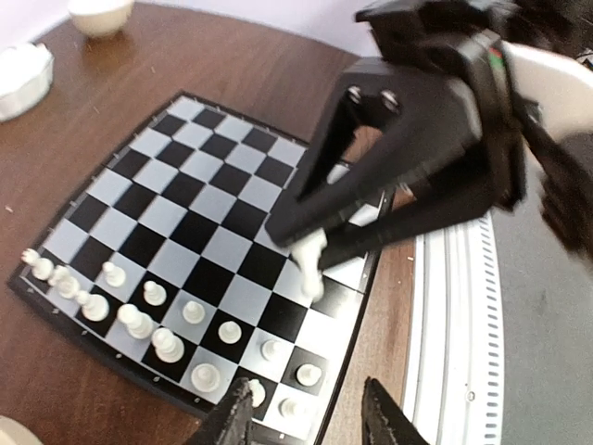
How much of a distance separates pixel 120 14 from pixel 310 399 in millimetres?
573

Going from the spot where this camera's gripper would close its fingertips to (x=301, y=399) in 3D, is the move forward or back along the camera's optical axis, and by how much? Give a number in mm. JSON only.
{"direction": "forward", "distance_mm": 109}

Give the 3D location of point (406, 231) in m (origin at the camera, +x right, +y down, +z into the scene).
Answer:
(0.036, 0.000, 0.108)

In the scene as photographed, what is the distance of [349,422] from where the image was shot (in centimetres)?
21.4

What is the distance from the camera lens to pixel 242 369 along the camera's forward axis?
20.2 centimetres

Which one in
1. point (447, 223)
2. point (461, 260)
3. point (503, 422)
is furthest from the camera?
point (461, 260)

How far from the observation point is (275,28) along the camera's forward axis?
511 mm

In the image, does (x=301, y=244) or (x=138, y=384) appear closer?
(x=301, y=244)

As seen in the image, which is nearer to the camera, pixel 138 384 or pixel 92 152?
pixel 138 384

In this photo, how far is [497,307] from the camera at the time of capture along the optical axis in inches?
12.09

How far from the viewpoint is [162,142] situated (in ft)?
0.926

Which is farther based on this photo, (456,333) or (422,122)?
(456,333)

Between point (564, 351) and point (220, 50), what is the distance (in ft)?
2.201

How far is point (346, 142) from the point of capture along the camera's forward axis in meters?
0.123

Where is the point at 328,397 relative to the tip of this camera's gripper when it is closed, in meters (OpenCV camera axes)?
(0.016, 0.069, 0.114)

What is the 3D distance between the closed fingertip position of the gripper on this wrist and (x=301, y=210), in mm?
61

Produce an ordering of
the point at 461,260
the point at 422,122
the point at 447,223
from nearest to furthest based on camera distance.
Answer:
1. the point at 422,122
2. the point at 447,223
3. the point at 461,260

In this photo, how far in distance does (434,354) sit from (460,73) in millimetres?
257

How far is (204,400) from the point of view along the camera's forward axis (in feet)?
0.602

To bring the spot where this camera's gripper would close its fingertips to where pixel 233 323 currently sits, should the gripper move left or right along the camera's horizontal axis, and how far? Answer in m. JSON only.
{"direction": "left", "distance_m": 0.052}

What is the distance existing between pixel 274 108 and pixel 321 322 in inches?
10.63

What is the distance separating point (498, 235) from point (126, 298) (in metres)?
0.434

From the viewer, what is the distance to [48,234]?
0.204m

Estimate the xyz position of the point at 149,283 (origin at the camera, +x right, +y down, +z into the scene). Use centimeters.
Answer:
(-10.9, 3.6, 19.9)

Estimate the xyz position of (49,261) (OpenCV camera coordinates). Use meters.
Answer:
(-0.203, 0.024, 0.190)

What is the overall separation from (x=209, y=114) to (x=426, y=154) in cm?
29.1

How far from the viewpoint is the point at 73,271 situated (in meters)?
0.197
